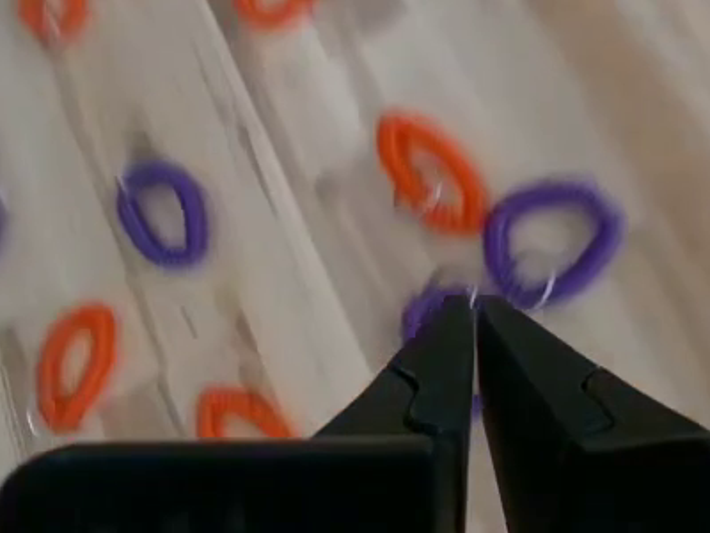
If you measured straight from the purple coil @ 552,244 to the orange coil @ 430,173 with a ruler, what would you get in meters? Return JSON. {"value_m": 0.06}
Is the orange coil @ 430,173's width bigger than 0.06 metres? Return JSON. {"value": false}
